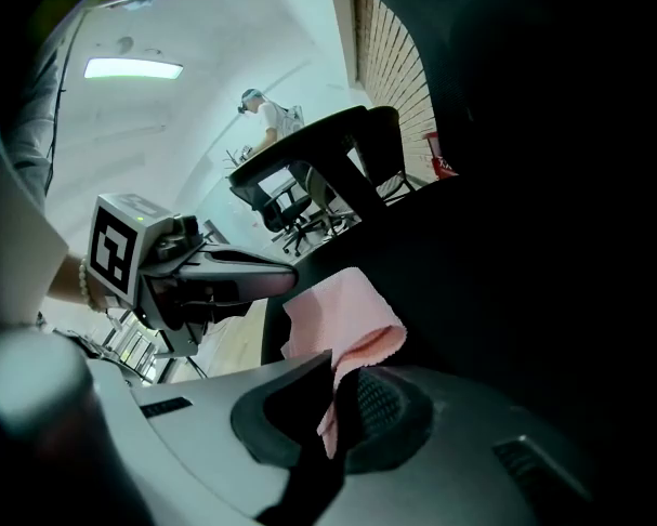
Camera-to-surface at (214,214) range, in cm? 325
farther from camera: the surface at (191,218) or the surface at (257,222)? surface at (257,222)
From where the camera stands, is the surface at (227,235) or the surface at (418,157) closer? surface at (418,157)
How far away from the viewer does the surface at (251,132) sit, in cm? 220
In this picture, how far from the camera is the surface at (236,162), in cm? 251
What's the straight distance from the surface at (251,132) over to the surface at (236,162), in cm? 61
